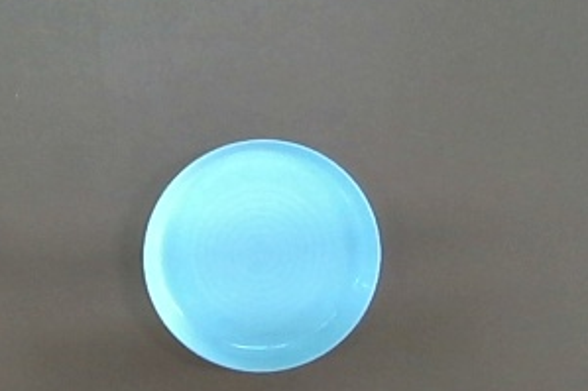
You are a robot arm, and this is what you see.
Is the blue plate more than 40 cm wide, edge to edge? -> no
